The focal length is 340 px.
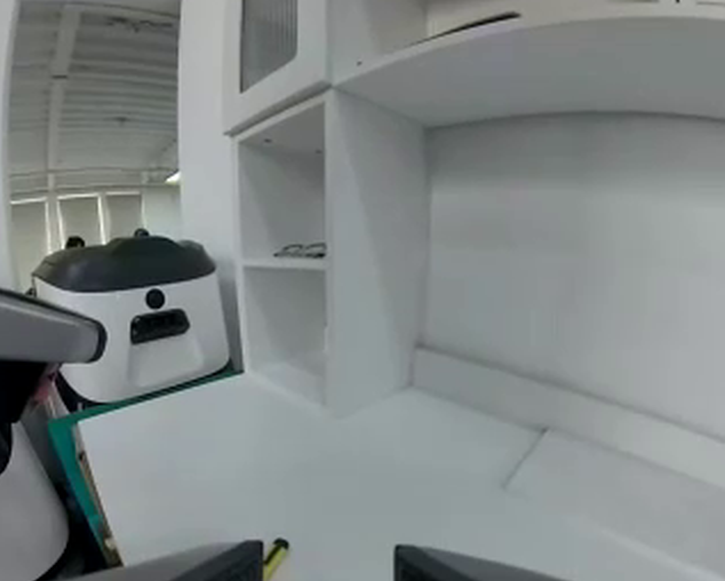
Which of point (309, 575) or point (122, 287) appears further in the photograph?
point (122, 287)

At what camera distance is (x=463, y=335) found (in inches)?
25.17

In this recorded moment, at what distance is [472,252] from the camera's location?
0.620 meters

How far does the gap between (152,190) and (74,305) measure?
216.20 inches

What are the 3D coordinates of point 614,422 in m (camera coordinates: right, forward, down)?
(0.390, 0.442, 0.178)

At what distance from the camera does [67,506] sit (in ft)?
2.635

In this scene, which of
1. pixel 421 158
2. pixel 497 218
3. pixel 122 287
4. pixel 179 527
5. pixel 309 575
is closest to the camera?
pixel 309 575

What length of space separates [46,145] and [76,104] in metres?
1.178

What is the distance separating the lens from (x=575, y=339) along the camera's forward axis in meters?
0.502

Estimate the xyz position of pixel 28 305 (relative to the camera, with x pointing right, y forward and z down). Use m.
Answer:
(-0.180, 0.142, -0.003)

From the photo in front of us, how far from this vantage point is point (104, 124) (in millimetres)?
3293

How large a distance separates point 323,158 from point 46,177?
561.9cm

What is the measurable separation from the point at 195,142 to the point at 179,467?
4.591 feet

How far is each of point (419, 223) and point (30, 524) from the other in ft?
3.962

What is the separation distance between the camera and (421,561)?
74 mm

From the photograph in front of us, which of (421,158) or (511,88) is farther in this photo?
(421,158)

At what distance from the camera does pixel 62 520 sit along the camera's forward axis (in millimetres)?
667

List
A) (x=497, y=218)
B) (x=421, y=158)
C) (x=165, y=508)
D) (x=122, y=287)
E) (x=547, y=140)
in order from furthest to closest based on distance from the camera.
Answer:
(x=122, y=287)
(x=421, y=158)
(x=497, y=218)
(x=547, y=140)
(x=165, y=508)

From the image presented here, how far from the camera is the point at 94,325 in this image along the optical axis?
0.163 m

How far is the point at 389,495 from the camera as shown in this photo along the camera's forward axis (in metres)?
0.360

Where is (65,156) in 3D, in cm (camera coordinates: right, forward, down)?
(-381.9, 368.3, -201.3)

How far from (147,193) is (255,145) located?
5636mm
